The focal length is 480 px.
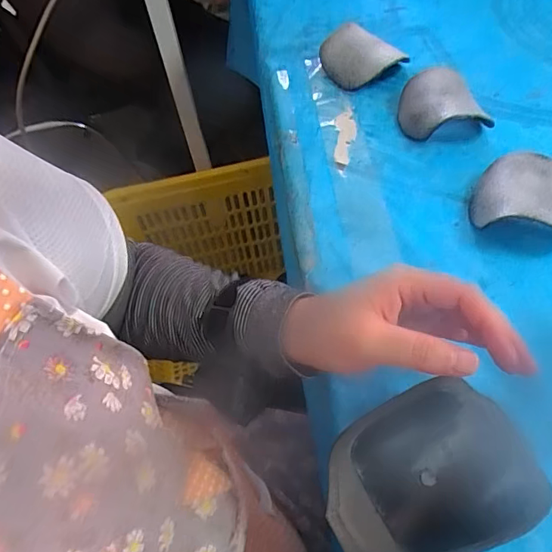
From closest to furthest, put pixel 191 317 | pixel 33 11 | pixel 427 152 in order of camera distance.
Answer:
pixel 191 317 < pixel 427 152 < pixel 33 11

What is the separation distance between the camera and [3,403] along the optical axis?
0.217 metres

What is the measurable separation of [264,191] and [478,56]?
22.90 inches

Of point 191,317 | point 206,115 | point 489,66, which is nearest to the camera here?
point 191,317

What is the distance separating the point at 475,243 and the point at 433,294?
0.610 feet

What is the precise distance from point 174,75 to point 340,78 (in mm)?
589

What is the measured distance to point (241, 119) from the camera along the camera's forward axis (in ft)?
4.929

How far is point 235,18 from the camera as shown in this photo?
89.5 centimetres

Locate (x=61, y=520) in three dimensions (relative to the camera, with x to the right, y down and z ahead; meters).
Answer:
(-0.102, 0.116, 0.229)

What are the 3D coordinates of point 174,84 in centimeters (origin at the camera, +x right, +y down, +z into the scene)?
(-22.4, -42.5, 107.4)

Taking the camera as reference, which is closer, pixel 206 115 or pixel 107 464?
pixel 107 464

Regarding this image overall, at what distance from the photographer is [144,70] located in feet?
3.499

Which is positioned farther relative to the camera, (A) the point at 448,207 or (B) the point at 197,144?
(B) the point at 197,144

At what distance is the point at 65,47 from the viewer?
1.099 m

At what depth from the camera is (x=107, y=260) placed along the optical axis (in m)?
0.364

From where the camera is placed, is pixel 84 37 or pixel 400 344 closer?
pixel 400 344

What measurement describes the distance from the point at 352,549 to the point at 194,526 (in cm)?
12.6

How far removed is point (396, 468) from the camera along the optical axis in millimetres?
313

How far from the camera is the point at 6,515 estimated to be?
0.692ft

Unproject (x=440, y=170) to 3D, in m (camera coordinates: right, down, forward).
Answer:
(0.168, -0.108, 0.483)

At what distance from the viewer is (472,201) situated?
1.485 ft

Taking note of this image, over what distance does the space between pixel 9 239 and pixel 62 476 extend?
0.117 m

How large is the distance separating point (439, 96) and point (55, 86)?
3.304 ft
